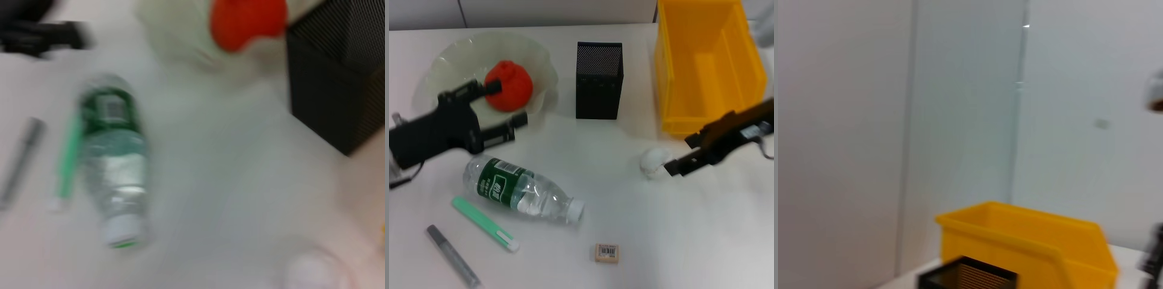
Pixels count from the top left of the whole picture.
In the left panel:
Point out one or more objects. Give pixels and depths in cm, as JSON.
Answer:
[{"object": "bottle", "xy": [117, 175], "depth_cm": 36.8}]

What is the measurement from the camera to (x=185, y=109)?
1.292 ft

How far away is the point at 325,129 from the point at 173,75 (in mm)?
193

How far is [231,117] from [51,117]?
0.739 ft

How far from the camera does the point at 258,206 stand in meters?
0.311

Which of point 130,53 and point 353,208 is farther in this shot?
point 130,53

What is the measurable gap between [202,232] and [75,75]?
288 millimetres

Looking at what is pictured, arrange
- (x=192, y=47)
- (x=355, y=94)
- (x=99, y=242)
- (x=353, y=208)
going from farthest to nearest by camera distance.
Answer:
(x=192, y=47)
(x=99, y=242)
(x=353, y=208)
(x=355, y=94)

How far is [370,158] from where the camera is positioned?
307 millimetres

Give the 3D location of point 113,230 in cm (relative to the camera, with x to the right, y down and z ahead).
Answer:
(-7.6, 7.9, 33.6)

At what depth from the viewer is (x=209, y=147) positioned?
14.06 inches

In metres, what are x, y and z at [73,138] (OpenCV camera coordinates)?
(-0.138, -0.007, 0.411)

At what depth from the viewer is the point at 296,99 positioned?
0.319 m

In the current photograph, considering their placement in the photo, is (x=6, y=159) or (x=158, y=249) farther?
(x=6, y=159)

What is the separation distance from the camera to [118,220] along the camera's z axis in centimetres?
34.1

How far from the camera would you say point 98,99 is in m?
0.351

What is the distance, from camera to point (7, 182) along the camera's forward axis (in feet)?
1.269

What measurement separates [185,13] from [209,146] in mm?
201
